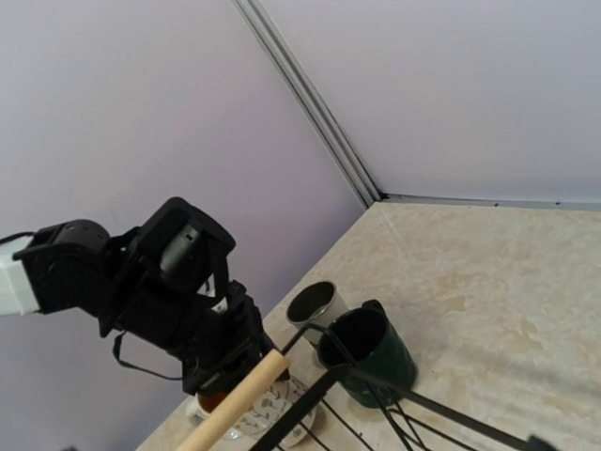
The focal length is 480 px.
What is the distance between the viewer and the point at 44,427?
0.675m

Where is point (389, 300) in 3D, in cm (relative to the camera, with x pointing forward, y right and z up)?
(66.9, 13.3, -10.6)

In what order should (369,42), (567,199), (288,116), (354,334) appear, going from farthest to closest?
1. (288,116)
2. (369,42)
3. (567,199)
4. (354,334)

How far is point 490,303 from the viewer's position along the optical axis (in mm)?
550

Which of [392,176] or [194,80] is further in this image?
[392,176]

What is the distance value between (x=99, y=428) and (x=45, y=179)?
1.348 ft

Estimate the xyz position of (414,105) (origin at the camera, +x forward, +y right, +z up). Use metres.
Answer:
(0.724, 0.185, 0.187)

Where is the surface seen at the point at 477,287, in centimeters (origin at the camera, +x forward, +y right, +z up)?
(58.5, 23.1, -7.9)

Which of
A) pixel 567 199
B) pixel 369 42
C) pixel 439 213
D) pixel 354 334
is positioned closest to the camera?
pixel 354 334

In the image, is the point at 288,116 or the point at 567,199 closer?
the point at 567,199

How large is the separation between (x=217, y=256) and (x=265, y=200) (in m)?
0.468

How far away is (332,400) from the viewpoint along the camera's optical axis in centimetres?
57.2

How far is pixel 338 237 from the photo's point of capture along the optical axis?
963 mm

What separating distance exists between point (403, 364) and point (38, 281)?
37.3 centimetres

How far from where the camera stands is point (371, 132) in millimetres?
848

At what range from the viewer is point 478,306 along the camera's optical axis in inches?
22.01

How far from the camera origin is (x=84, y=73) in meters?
0.676

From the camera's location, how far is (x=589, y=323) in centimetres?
44.2

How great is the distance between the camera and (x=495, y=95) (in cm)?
60.2

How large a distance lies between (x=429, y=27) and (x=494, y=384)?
0.450m

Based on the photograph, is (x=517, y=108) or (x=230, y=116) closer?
(x=517, y=108)

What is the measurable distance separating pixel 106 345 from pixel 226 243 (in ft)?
1.447

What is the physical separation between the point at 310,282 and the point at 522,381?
443 millimetres
